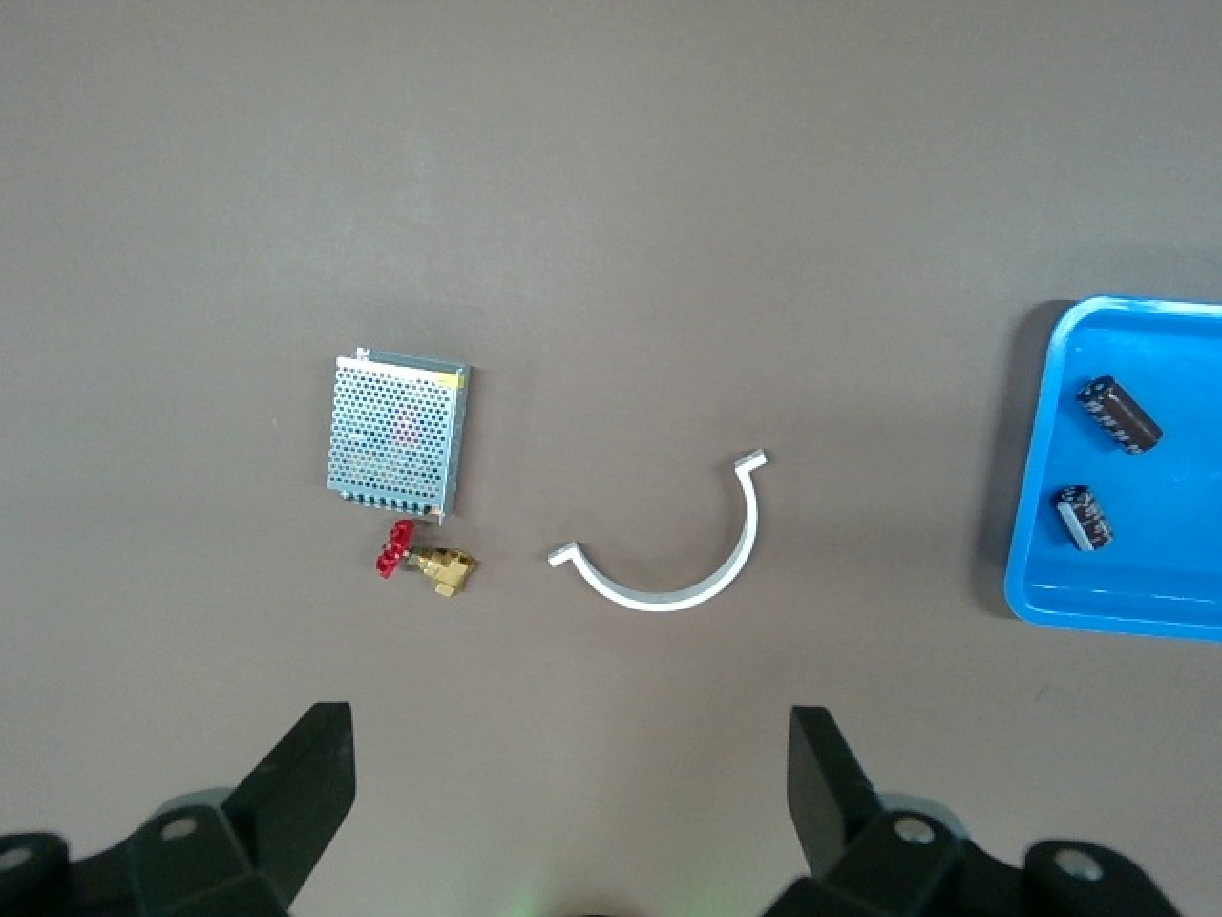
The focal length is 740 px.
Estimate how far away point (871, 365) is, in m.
0.598
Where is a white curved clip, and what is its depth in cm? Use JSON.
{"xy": [697, 593], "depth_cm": 62.2}
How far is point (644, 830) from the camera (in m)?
0.689
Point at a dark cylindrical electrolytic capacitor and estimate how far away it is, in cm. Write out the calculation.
Pixel: (1114, 409)
Opposite edges: (1088, 383), (1153, 448)
Apparent span = √((1153 - 1088)² + (448 - 383)²) = 92 px
Physical span ≈ 6.9 cm
Distance = focal length · physical span / apparent span = 740 · 6.9 / 92 = 55.5 cm
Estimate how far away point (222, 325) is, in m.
0.624
